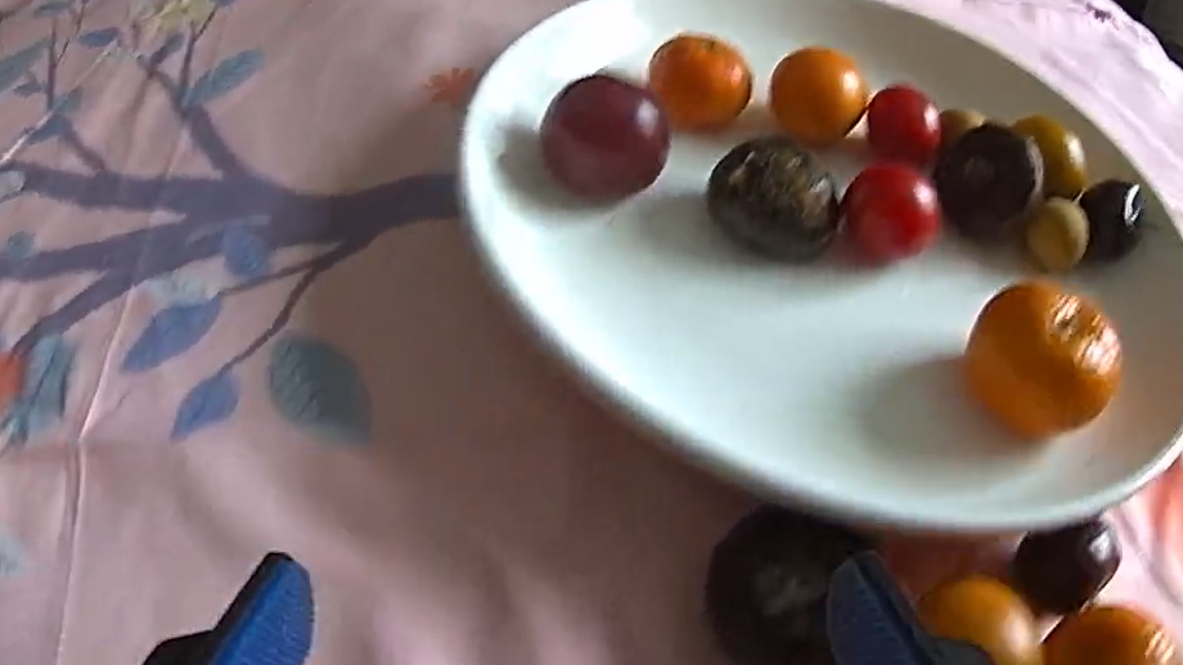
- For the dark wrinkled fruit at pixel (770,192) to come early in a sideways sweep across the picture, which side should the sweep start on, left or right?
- Right.
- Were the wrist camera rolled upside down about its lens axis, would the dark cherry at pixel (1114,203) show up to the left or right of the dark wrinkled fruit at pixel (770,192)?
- Left.
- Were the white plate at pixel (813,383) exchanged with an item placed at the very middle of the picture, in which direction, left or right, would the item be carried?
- Right.
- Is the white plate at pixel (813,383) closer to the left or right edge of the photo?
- Right.
